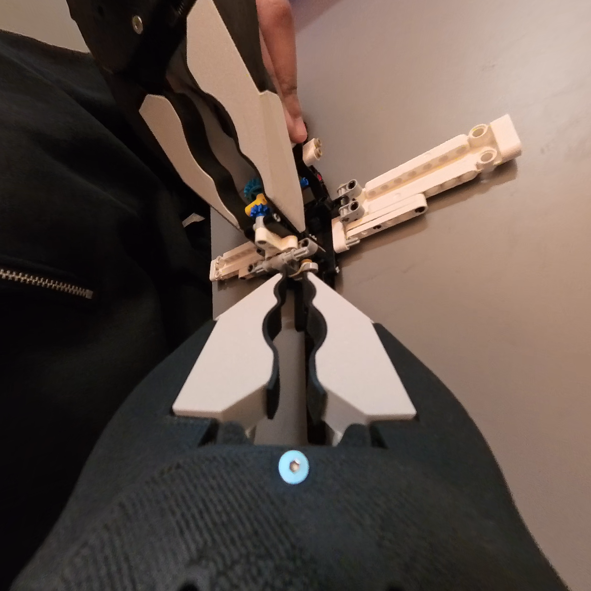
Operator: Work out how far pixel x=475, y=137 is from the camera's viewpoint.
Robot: 12.3 cm
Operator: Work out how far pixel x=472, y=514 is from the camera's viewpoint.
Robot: 4.4 cm
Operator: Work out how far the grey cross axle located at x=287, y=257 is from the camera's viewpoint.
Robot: 14.4 cm
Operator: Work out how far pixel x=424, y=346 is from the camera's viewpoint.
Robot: 13.4 cm
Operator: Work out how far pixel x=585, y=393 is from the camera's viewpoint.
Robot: 9.7 cm
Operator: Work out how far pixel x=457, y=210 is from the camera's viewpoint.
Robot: 13.2 cm
